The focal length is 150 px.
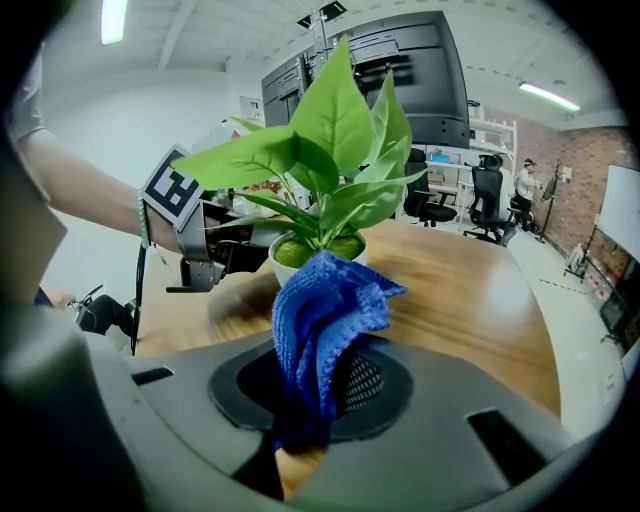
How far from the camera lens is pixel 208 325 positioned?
160 mm

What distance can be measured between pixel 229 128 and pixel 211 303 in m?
1.777

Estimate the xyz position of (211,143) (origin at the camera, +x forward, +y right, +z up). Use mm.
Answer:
(1056, -1014, 1046)

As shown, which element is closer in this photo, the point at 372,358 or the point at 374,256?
the point at 372,358

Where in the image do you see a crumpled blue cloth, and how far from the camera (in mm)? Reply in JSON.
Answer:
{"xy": [325, 320], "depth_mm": 83}

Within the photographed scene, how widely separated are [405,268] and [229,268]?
10.18 inches

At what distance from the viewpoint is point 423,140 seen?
40.8 cm

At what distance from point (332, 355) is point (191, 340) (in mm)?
188

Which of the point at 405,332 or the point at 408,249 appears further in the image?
the point at 408,249

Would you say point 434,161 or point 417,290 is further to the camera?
point 434,161

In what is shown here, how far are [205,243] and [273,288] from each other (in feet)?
0.390

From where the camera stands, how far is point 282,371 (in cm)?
7.2

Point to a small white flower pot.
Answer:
(286, 271)

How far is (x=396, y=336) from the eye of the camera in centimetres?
13.1

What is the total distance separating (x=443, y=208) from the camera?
138.1 centimetres

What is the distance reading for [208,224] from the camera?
128mm

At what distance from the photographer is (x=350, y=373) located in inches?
2.94

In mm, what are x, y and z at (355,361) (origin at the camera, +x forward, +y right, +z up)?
(72, 20, -60)

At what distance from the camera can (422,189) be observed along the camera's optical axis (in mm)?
1451
